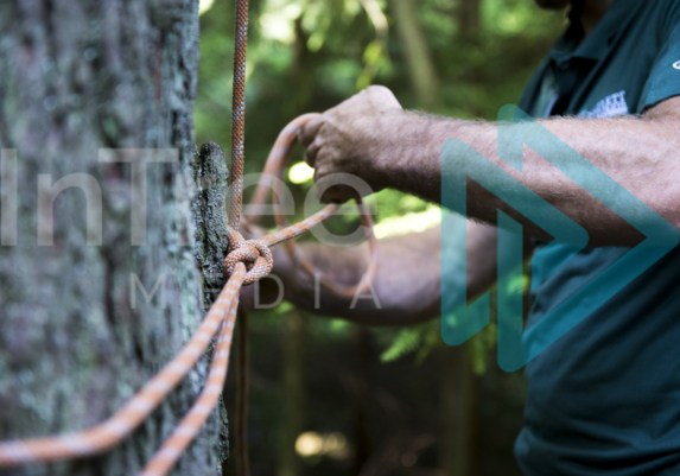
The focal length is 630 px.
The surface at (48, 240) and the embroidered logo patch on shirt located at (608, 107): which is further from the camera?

the embroidered logo patch on shirt located at (608, 107)

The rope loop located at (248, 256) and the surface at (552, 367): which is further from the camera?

the surface at (552, 367)

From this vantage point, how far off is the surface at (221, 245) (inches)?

24.0 inches

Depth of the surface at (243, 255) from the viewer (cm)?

61.1 centimetres

